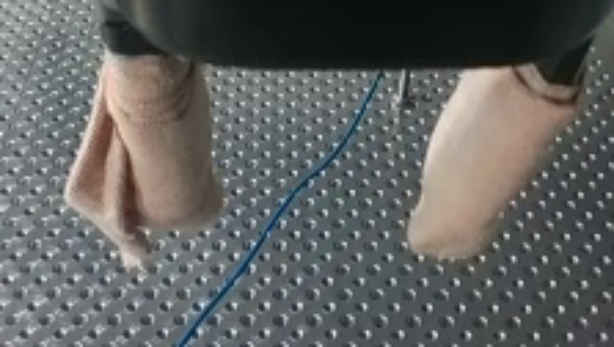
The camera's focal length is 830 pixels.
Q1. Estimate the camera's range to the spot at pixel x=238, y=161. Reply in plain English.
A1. The spot at pixel x=238, y=161 sits 0.609 meters from the camera.

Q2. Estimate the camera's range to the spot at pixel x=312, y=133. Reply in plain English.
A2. The spot at pixel x=312, y=133 sits 0.635 meters from the camera.

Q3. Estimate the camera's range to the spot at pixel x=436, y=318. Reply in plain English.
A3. The spot at pixel x=436, y=318 sits 0.512 meters from the camera.

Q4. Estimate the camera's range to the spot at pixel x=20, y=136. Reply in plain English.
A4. The spot at pixel x=20, y=136 sits 0.620 meters from the camera.

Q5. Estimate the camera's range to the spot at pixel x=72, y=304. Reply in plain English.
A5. The spot at pixel x=72, y=304 sits 0.507 meters from the camera.

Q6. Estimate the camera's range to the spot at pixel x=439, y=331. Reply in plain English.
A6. The spot at pixel x=439, y=331 sits 0.504 meters from the camera.

